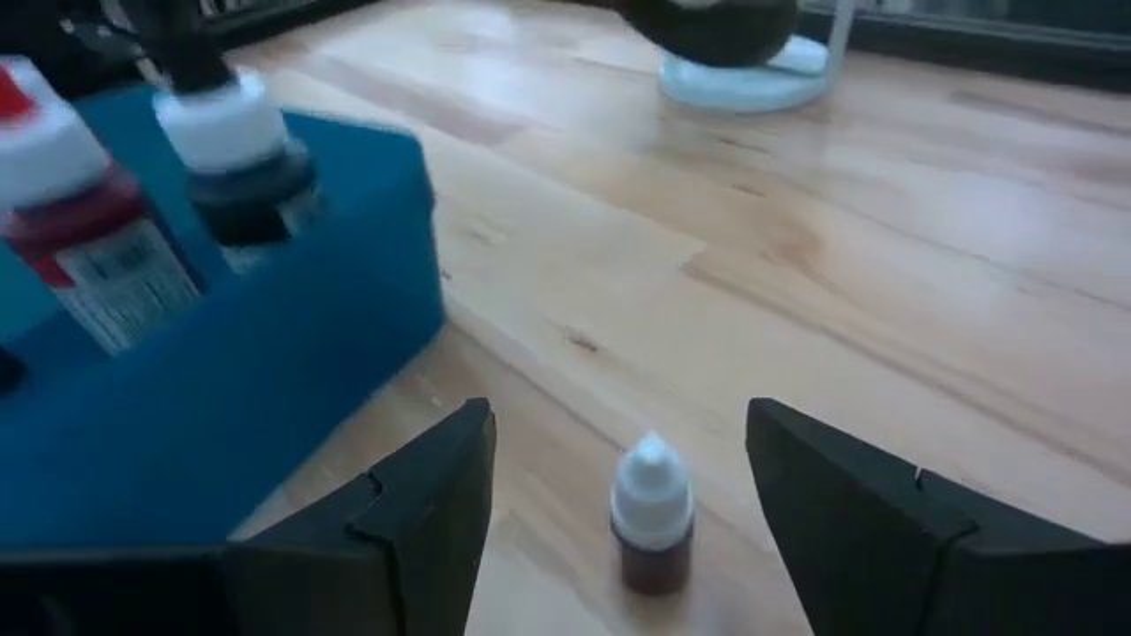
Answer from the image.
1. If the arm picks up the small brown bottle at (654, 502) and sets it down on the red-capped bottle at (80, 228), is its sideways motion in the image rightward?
No.
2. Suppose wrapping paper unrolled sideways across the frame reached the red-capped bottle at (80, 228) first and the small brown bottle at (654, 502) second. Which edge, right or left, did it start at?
Left.
